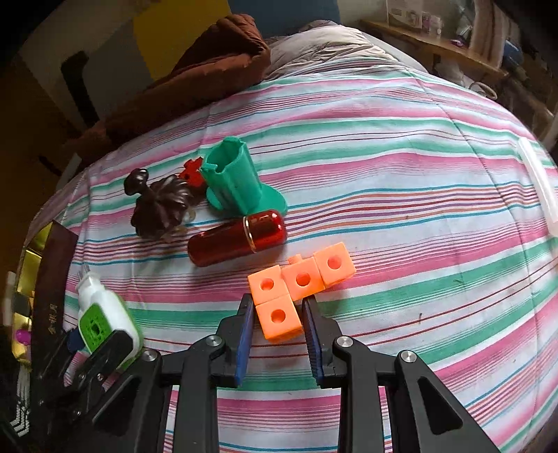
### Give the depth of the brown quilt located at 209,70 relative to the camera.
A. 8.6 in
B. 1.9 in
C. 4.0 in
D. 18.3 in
A. 8.6 in

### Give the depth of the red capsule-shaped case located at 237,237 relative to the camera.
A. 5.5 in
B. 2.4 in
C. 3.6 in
A. 5.5 in

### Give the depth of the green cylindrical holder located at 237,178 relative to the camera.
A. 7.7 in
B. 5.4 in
B. 5.4 in

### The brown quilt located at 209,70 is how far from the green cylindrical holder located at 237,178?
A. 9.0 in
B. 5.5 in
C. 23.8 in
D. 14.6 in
A. 9.0 in

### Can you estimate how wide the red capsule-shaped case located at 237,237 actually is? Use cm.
2.6 cm.

